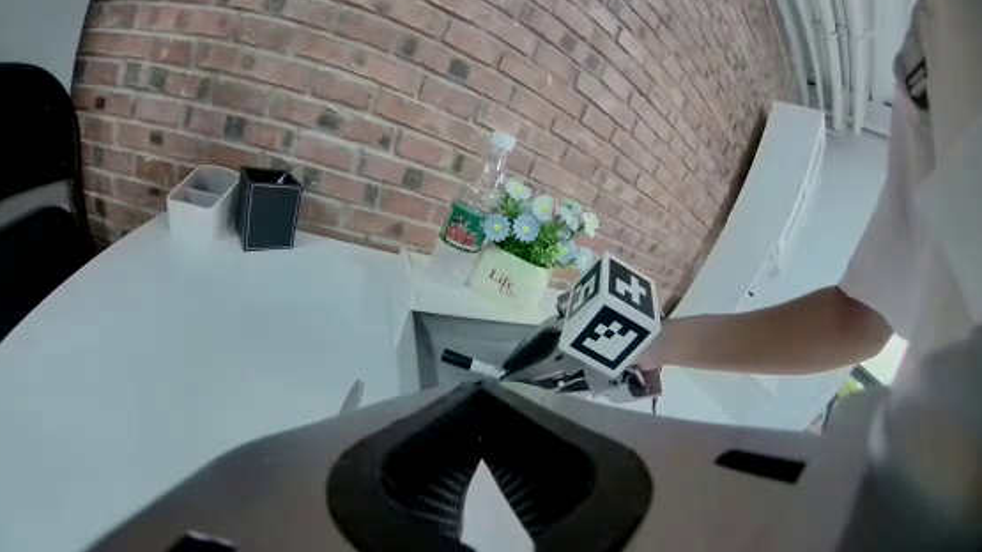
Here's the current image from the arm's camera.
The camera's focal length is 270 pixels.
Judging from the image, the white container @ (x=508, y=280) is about 107 mm long.
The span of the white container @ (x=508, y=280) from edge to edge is 69 mm.
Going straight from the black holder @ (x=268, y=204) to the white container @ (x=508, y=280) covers 391 mm.
